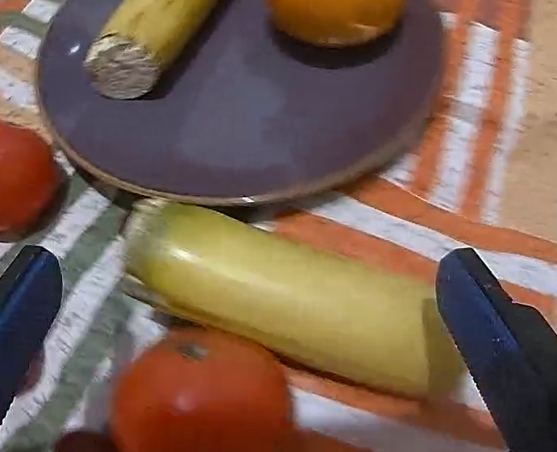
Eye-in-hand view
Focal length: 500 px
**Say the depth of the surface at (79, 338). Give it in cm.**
roughly 16.3 cm

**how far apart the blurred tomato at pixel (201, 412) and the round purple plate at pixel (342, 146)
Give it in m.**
roughly 0.110 m

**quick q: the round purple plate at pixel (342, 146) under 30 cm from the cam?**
yes

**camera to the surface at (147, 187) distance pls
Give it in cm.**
roughly 17.4 cm

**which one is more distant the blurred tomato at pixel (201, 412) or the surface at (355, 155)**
the surface at (355, 155)

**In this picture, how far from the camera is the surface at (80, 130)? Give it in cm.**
roughly 19.0 cm

